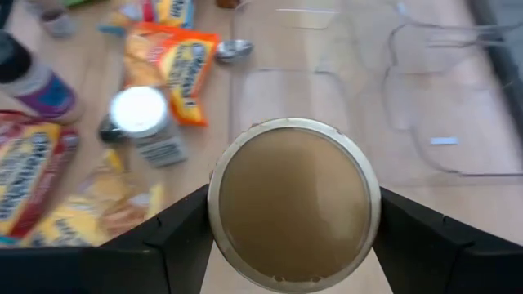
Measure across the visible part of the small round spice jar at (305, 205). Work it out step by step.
True span ~ 5.7 cm
Edge pixels: (208, 205), (380, 205)
Span in pixels = 380 - 208 = 172 px
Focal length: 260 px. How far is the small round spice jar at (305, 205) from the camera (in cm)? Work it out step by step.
Depth = focal length * true span / span in pixels = 260 * 5.7 / 172 = 8.6 cm
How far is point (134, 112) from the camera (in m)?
0.225
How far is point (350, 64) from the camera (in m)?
0.398
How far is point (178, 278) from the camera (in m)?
0.067
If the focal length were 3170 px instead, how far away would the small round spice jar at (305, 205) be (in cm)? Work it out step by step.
Depth = focal length * true span / span in pixels = 3170 * 5.7 / 172 = 105.1 cm
